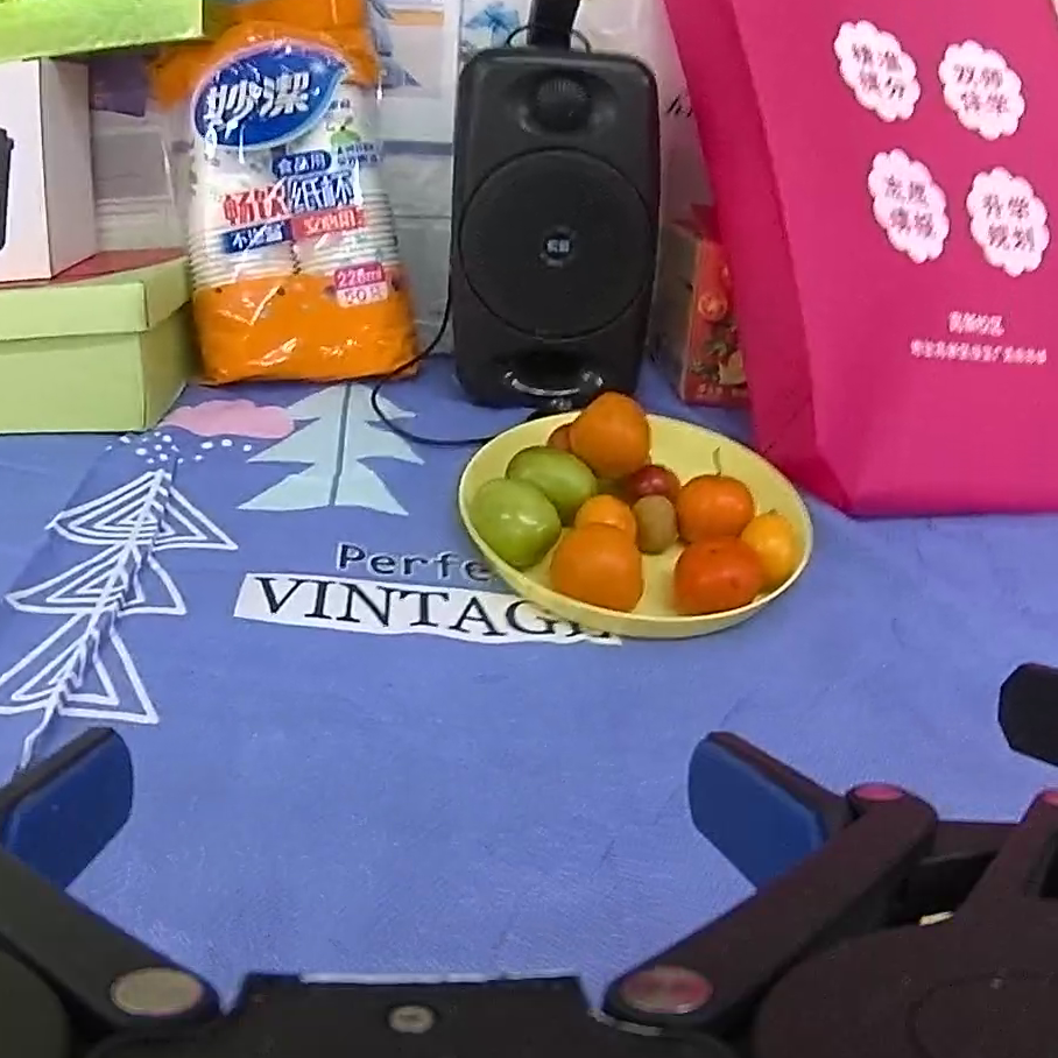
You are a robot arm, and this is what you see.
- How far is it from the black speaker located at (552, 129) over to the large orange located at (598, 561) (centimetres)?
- 27.3 centimetres
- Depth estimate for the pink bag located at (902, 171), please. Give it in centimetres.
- 44.7 centimetres
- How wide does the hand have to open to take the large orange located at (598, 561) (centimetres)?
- 4.1 centimetres
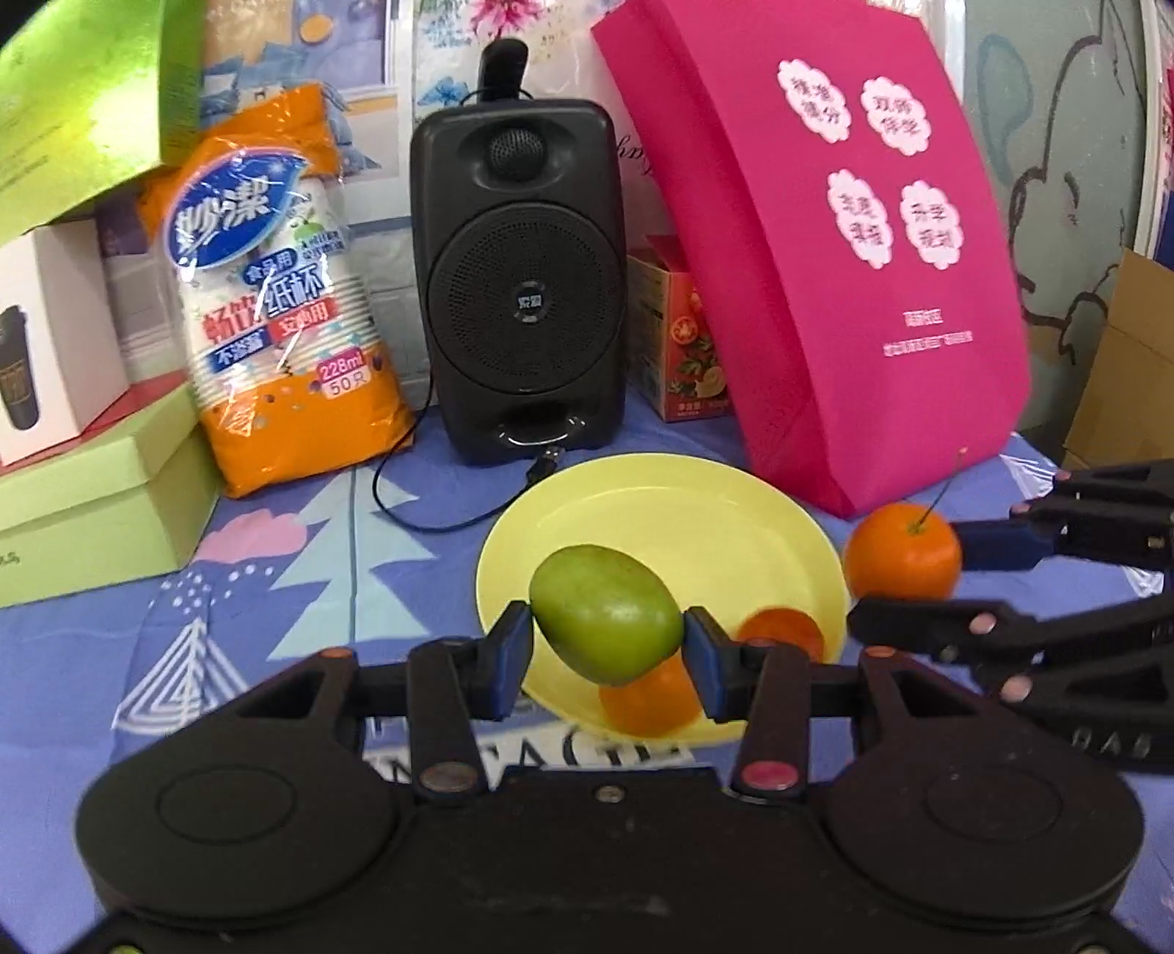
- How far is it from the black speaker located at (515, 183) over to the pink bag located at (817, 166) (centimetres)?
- 19.1 centimetres
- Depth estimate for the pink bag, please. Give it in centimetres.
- 29.1 centimetres
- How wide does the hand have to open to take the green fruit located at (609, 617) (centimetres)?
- 3.4 centimetres
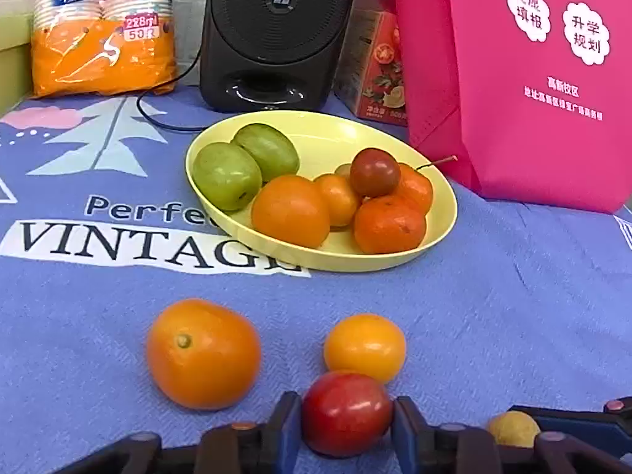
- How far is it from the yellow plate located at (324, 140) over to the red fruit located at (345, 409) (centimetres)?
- 27.3 centimetres
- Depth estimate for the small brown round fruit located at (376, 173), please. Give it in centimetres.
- 25.6 centimetres
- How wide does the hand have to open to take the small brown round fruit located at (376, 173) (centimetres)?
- 2.9 centimetres
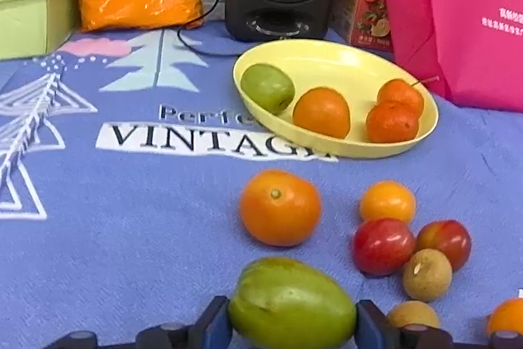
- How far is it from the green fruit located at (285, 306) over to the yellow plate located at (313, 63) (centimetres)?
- 32.8 centimetres
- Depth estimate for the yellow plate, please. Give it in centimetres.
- 41.0 centimetres
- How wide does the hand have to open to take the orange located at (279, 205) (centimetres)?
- 4.1 centimetres
